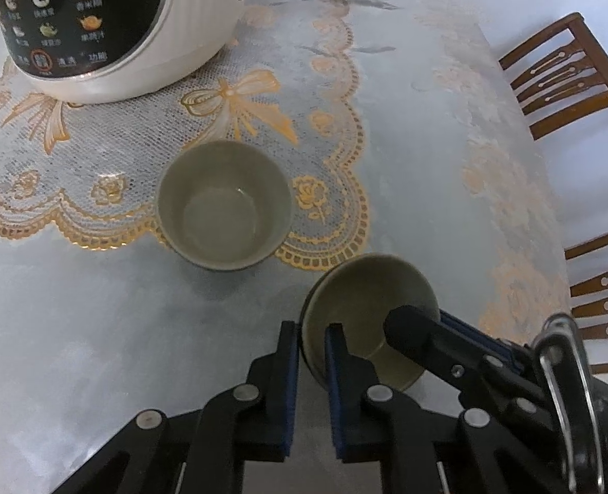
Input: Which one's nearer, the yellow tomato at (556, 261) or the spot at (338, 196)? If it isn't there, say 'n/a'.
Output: n/a
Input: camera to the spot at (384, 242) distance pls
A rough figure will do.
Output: 184 mm
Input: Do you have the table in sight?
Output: yes
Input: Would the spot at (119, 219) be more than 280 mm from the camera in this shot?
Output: no
